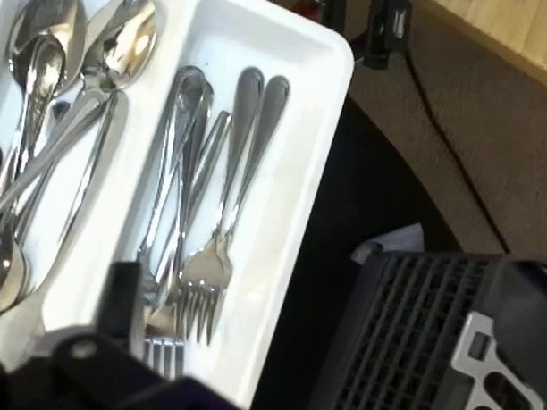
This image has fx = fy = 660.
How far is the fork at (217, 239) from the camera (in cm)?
39.7
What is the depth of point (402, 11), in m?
0.41
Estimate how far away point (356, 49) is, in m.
0.45
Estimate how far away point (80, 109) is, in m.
0.36
